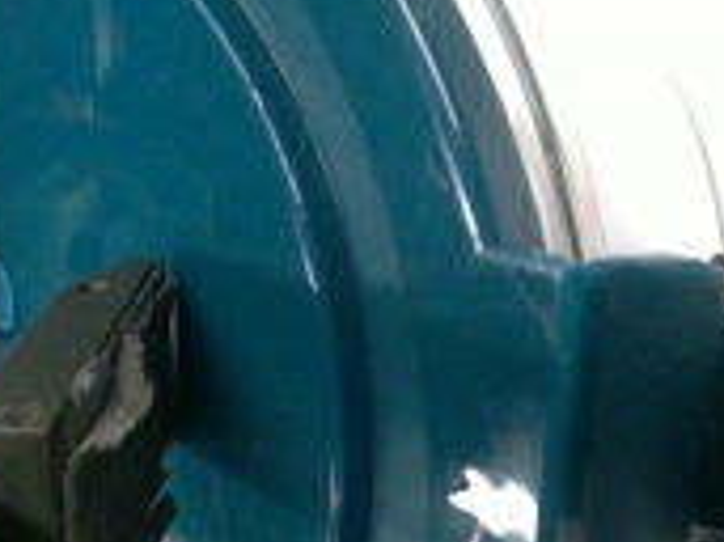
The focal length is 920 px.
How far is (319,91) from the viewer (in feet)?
0.256

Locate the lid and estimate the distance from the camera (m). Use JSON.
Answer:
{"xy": [163, 188], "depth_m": 0.097}

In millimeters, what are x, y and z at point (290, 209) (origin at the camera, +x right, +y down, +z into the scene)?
(-6, -5, 80)

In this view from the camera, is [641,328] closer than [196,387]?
Yes

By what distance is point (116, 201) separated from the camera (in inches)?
4.20

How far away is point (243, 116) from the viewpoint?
0.084 m

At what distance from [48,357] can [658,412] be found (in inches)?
1.93

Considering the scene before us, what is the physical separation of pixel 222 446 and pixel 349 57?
0.142 ft

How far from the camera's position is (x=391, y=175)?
0.073 meters

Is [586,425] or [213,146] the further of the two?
[213,146]

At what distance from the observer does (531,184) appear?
71mm

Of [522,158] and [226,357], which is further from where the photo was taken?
[226,357]

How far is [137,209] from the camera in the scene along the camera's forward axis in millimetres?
102

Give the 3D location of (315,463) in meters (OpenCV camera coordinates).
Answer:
(-0.004, 0.017, 0.082)

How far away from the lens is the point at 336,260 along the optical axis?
0.078m

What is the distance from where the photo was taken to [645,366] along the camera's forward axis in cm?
6.6

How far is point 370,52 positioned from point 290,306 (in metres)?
0.024

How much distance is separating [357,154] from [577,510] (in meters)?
0.033
